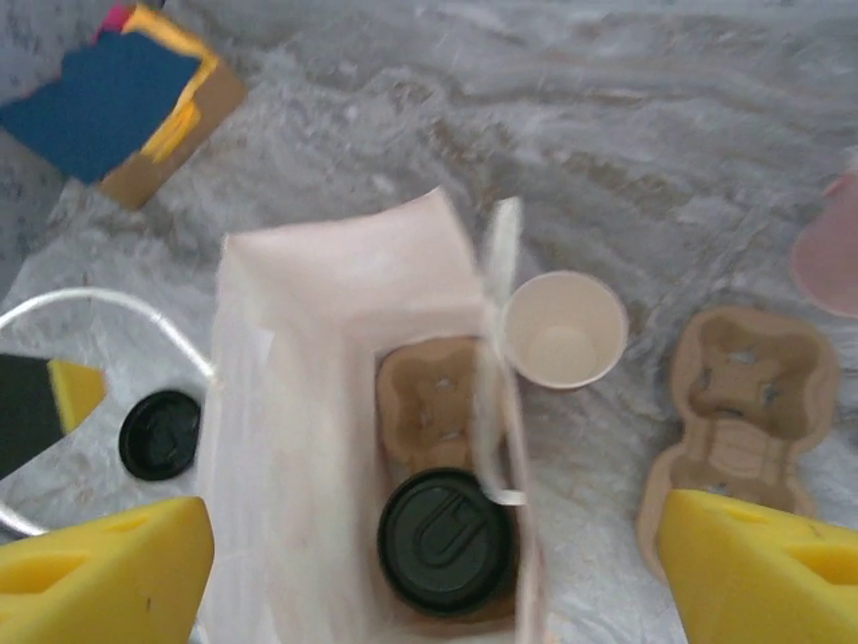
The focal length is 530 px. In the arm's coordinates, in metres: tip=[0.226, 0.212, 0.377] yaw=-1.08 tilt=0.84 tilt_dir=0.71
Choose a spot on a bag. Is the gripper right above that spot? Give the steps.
Bag: at (317, 298)
Where the gripper would land: (542, 524)
Gap right in the picture ≈ -0.119 m
Gap up in the picture ≈ 0.135 m
Picture right, in the arm's axes = (cos(yaw), sin(yaw)) = (cos(-1.08), sin(-1.08)) = (0.471, -0.882)
Picture up, in the arm's axes = (-sin(yaw), cos(yaw)) = (0.882, 0.471)
Move = gap right × picture right + gap up × picture up = -0.119 × (0.471, -0.882) + 0.135 × (0.882, 0.471) = (0.063, 0.169) m
New position = tip + move = (0.226, 0.212) + (0.063, 0.169) = (0.289, 0.381) m
Length of the move = √(0.063² + 0.169²) = 0.180 m
Lined up (within 0.02 m)? 0.180 ≥ 0.02, so no
